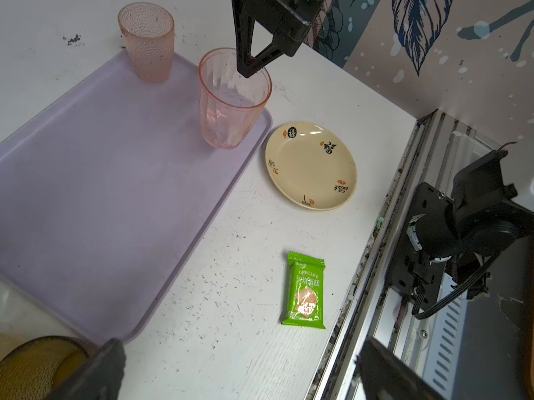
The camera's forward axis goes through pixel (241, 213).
Operator: Where does the green snack packet lie, in inches, relative to the point between the gripper's closed fingertips? Use camera axes x right, y up, z forward.
Robot: [3.0, -2.5, 7.8]
